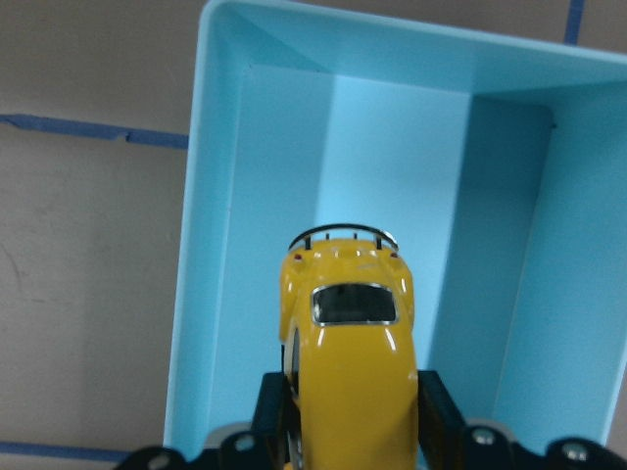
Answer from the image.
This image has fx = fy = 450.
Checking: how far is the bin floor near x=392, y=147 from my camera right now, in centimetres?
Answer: Close to 31.8 cm.
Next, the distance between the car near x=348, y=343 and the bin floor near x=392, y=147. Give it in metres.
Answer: approx 0.203 m
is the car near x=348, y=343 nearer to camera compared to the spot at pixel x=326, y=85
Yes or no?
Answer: Yes.
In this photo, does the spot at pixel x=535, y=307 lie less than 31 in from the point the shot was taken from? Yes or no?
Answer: Yes.
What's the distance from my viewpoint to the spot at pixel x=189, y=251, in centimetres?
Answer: 22.5 cm or so.
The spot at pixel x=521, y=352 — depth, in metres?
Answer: I'd say 0.336 m.
